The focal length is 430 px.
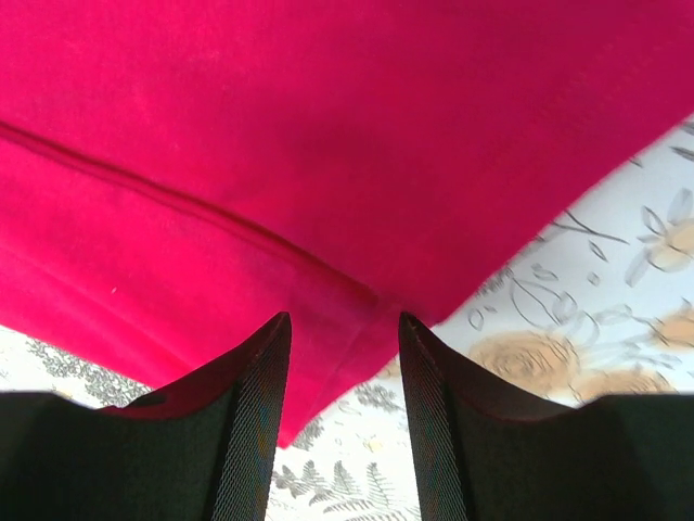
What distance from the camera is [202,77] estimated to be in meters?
0.107

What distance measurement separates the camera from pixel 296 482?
0.266 meters

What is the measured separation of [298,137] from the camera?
0.114 metres

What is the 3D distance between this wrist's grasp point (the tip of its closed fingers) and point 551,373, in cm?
8.3

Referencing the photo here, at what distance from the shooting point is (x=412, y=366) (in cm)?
11.5

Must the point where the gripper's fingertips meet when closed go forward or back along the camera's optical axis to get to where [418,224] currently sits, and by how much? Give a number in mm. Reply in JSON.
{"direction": "back", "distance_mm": 23}

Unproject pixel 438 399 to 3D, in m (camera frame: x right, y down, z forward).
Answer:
(0.018, 0.026, 0.082)

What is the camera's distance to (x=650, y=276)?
0.414ft

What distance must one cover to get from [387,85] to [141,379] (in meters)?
0.173

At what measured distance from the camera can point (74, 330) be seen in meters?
0.185

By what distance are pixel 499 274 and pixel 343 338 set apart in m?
0.061

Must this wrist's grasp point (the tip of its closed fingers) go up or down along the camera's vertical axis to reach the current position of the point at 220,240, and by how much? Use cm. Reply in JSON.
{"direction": "up", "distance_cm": 2.7}

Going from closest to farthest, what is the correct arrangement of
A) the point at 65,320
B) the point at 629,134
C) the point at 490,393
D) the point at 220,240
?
the point at 490,393 → the point at 629,134 → the point at 220,240 → the point at 65,320

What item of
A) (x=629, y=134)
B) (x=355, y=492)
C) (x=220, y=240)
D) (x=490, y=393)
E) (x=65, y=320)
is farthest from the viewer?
(x=355, y=492)

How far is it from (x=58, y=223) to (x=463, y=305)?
0.143 m

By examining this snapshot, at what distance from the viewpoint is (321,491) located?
26.9 centimetres

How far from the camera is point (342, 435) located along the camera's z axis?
0.219 meters

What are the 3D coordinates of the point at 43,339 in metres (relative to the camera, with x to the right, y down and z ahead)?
(-0.139, 0.034, 0.193)

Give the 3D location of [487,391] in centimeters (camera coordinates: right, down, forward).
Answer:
(2.6, 2.4, 8.0)

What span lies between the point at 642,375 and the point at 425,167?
0.116 meters

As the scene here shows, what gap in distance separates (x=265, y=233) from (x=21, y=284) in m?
0.113

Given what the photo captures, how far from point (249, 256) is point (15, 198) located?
8.1cm

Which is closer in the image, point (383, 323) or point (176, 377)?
point (383, 323)

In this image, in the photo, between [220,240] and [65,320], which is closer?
[220,240]

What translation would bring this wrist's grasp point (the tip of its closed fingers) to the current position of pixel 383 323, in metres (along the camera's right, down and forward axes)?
(0.014, 0.002, 0.006)

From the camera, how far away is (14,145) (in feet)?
0.422
